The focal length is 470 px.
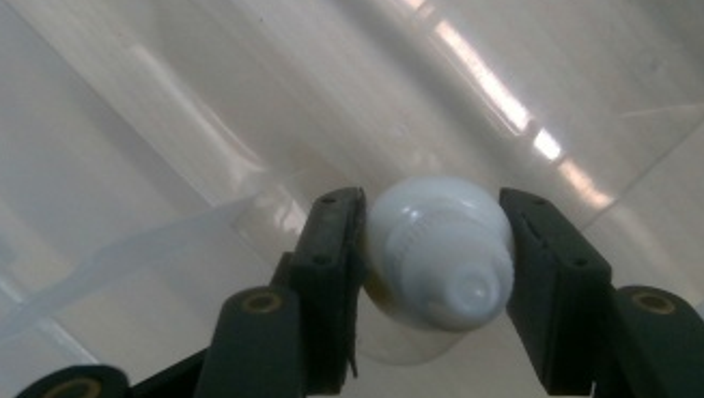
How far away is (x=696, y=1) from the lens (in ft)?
0.506

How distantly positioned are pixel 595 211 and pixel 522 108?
0.157 ft

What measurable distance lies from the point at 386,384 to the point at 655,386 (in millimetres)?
146

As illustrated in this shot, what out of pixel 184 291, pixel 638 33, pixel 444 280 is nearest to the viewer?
pixel 444 280

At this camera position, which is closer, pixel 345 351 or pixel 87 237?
pixel 345 351

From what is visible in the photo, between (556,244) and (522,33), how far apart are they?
11.0 cm

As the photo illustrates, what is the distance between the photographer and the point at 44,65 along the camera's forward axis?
7.08 inches

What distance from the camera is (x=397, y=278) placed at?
8.0 centimetres

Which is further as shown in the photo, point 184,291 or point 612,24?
point 184,291

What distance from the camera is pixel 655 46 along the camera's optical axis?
6.21 inches

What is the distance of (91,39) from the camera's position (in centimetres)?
17.7

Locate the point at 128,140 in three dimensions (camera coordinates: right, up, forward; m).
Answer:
(-0.084, 0.022, 0.181)

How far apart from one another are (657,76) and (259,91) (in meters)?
0.144

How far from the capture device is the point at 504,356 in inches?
7.12

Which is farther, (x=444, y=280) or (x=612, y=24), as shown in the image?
(x=612, y=24)

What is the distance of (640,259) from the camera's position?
6.68 inches

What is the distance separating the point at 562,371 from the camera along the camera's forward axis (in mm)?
74

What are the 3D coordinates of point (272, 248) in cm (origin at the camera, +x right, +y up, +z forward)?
(-3.0, -1.9, 18.2)

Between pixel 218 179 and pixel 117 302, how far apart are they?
0.065 m

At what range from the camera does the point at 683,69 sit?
158mm

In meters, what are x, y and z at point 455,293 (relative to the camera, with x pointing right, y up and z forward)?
(0.016, -0.015, 0.071)

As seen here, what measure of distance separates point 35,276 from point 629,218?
0.231 m

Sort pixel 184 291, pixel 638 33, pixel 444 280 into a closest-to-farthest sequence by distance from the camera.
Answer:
pixel 444 280 → pixel 638 33 → pixel 184 291
